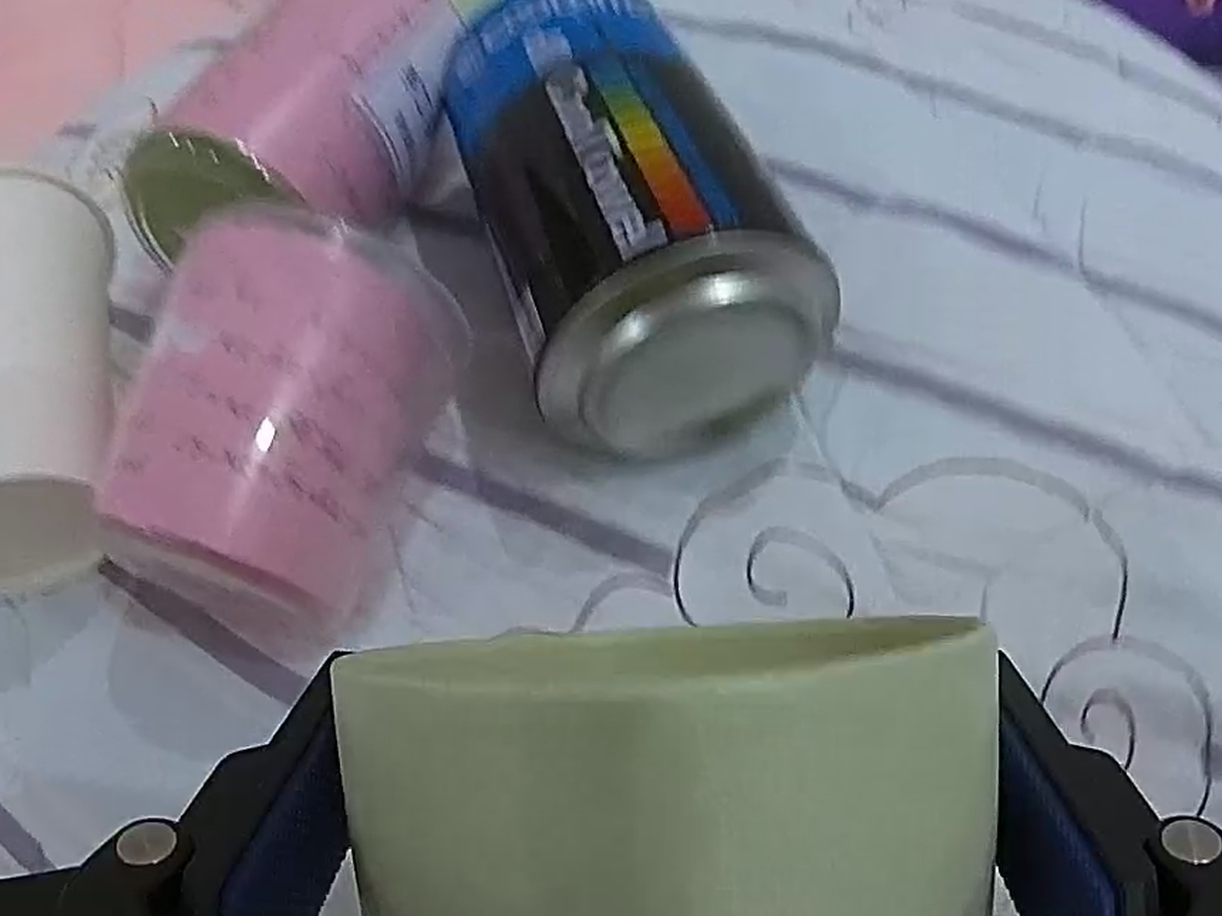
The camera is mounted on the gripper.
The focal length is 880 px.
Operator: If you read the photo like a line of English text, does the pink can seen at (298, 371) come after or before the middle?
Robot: Before
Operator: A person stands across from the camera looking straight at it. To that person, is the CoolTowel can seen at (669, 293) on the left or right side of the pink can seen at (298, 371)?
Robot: Left
